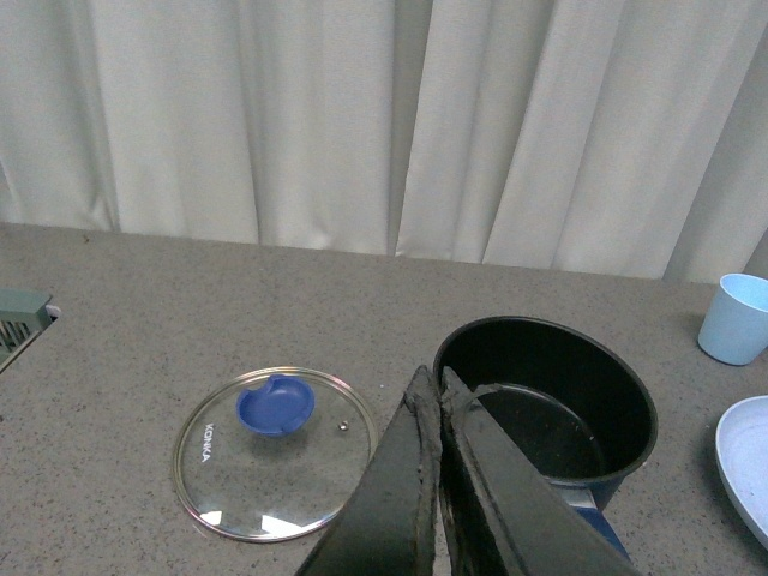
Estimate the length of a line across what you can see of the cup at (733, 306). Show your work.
True span ~ 10.4 cm
Endpoints: (733, 274), (733, 364)
Span in pixels = 364 - 274 = 90 px
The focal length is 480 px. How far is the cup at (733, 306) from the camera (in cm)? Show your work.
Depth = focal length * true span / span in pixels = 480 * 10.4 / 90 = 55.5 cm
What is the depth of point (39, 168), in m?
0.64
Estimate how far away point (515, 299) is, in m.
0.62
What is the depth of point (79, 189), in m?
0.66
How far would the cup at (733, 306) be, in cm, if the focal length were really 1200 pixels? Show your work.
Depth = focal length * true span / span in pixels = 1200 * 10.4 / 90 = 138.7 cm
